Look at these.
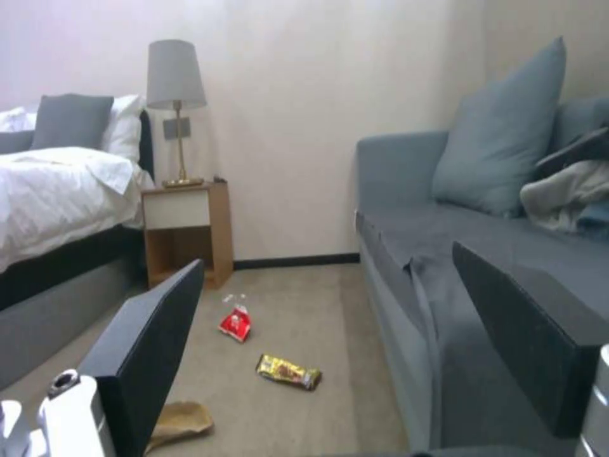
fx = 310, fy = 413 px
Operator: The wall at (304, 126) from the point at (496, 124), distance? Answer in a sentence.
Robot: My estimate is 106 cm.
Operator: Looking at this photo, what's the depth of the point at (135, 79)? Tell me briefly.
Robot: About 197 cm.
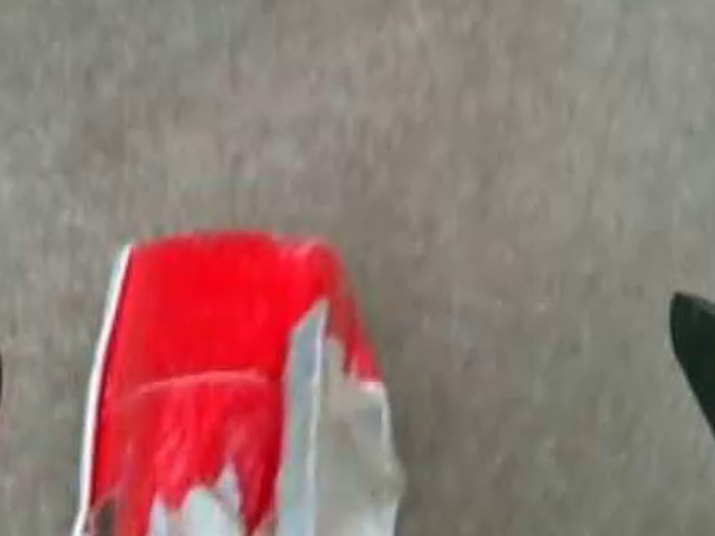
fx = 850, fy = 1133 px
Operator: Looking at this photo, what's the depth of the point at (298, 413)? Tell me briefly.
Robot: Looks like 18 cm.
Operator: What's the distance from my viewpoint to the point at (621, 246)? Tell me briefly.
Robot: About 26 cm.
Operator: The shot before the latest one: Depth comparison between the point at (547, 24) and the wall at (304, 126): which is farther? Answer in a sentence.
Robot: That would be the wall at (304, 126).
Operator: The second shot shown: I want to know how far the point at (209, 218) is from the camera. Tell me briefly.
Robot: Estimated at 26 cm.
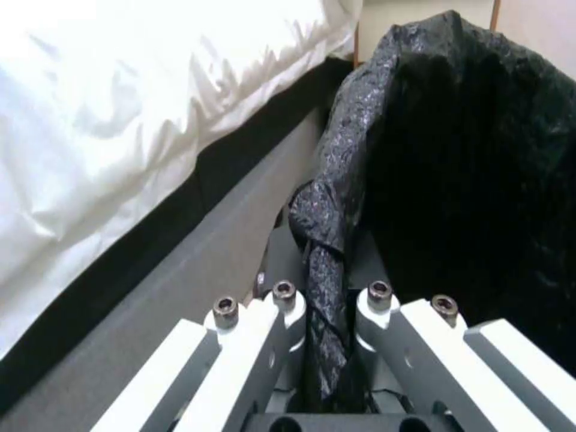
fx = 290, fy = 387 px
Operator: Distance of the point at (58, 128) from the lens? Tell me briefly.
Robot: Somewhere near 29 cm.
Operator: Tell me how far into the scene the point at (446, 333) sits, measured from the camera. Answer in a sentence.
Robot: It's about 7 cm away.
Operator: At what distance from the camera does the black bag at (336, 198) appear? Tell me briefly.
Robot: Roughly 11 cm from the viewpoint.
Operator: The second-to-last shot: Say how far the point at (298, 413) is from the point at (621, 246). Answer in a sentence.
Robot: I'd say 13 cm.
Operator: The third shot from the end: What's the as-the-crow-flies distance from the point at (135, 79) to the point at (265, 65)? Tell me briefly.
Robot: Best guess: 84 cm.
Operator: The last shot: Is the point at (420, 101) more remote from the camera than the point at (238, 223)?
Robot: No
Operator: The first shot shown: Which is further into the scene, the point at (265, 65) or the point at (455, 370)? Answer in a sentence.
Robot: The point at (265, 65) is deeper.
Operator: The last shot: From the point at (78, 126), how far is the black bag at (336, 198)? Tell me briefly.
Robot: Just about 32 cm.
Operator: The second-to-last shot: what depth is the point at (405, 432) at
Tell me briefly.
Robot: Looks like 24 cm.
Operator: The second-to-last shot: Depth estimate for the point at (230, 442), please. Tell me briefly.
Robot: Approximately 19 cm.
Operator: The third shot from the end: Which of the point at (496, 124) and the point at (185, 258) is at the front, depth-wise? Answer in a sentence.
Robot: The closer one is the point at (496, 124).
